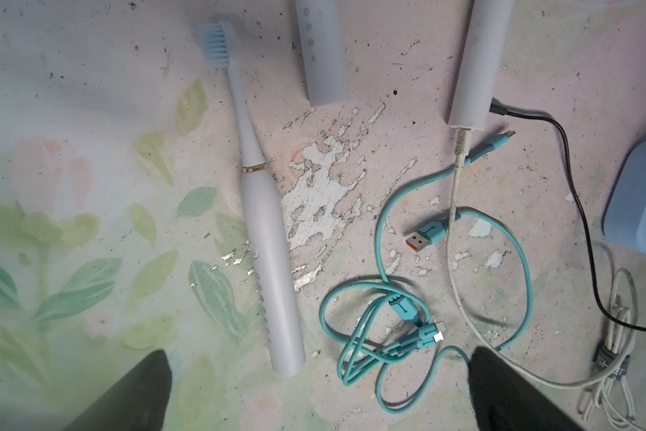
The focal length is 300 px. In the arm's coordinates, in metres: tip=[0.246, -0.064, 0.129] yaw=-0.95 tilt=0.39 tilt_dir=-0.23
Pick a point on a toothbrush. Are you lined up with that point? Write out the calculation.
Toothbrush: at (260, 197)
Going straight down, the gripper lands at: (271, 235)
Gap right in the picture ≈ -0.005 m
Gap up in the picture ≈ 0.022 m
Picture right, in the arm's axes = (cos(yaw), sin(yaw)) = (cos(-0.95), sin(-0.95)) = (0.582, -0.813)
Picture up, in the arm's axes = (-sin(yaw), cos(yaw)) = (0.813, 0.582)
Move = gap right * picture right + gap up * picture up = -0.005 * (0.582, -0.813) + 0.022 * (0.813, 0.582) = (0.015, 0.017) m
Goal = tip + move = (0.246, -0.064) + (0.015, 0.017) = (0.261, -0.047) m
Length of the move = sqrt(0.015^2 + 0.017^2) = 0.023 m
Lined up (within 0.02 m)? 0.023 >= 0.02, so no
